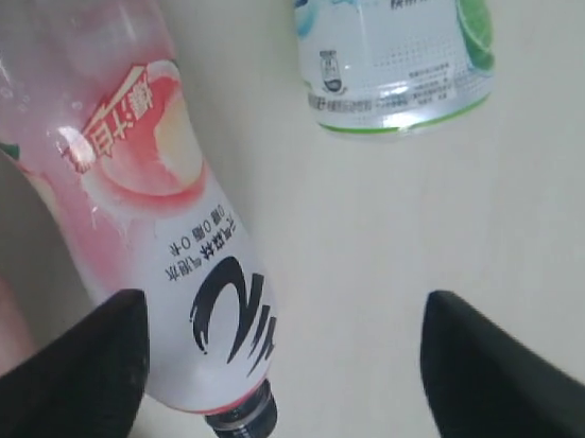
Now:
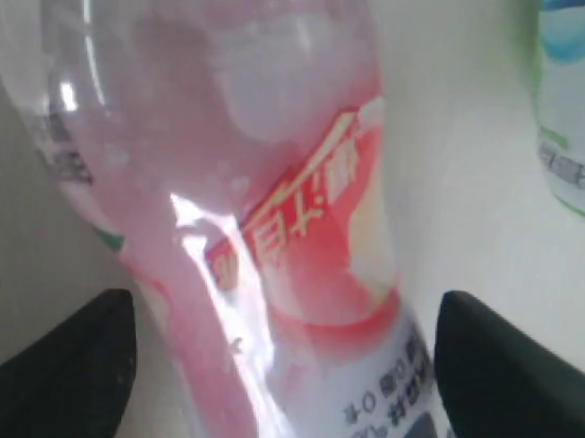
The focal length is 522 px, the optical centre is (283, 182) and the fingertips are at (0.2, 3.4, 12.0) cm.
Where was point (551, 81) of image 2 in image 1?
[300, 50]
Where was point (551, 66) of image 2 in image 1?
[299, 41]
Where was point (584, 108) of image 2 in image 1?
[312, 62]
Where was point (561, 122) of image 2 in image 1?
[306, 73]
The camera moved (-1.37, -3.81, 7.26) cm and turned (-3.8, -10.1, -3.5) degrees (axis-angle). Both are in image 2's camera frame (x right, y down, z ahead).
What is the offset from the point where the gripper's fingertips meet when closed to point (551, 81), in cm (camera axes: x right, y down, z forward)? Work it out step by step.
Same point in image 1: (300, 50)
Lens distortion: small
Corrected for the turn = (300, 50) rotated by (3.8, 10.1, 3.5) degrees = (404, 13)
Disparity in x = 404 − 551 = -147 px
Pixels from centre = 404 − 283 = 121 px
Depth = (focal length × move right − pixels from centre × move ahead) / disparity = (522 × (-1.37) − 121 × 7.26) / (-147) = (-715.14 − 878.46) / (-147) = -1593.6 / (-147) = 10.8 cm
Right of the camera = (x − centre x) × depth / focal length = (551 − 283) × 10.8 / 522 = 5.5 cm
Down from the camera = (y − centre y) × depth / focal length = (81 − 182) × 10.8 / 522 = -2.1 cm
Offset = (right, down, depth) − fingertips = (5.5, -2.1, 10.8) − (0.2, 3.4, 12.0) = (5.3, -5.5, -1.2) cm
Is that point where the fingertips would close? no
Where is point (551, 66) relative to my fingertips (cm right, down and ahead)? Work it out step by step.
Same point in image 1: (299, 41)
Lens distortion: small
Corrected for the turn = (299, 41) rotated by (3.8, 10.1, 3.5) degrees = (404, 4)
Disparity in x = 404 − 551 = -147 px
Pixels from centre = 404 − 283 = 121 px
Depth = (focal length × move right − pixels from centre × move ahead) / disparity = (522 × (-1.37) − 121 × 7.26) / (-147) = (-715.14 − 878.46) / (-147) = -1593.6 / (-147) = 10.8 cm
Right of the camera = (x − centre x) × depth / focal length = (551 − 283) × 10.8 / 522 = 5.5 cm
Down from the camera = (y − centre y) × depth / focal length = (66 − 182) × 10.8 / 522 = -2.4 cm
Offset = (right, down, depth) − fingertips = (5.5, -2.4, 10.8) − (0.2, 3.4, 12.0) = (5.3, -5.8, -1.2) cm
Is that point where the fingertips would close? no
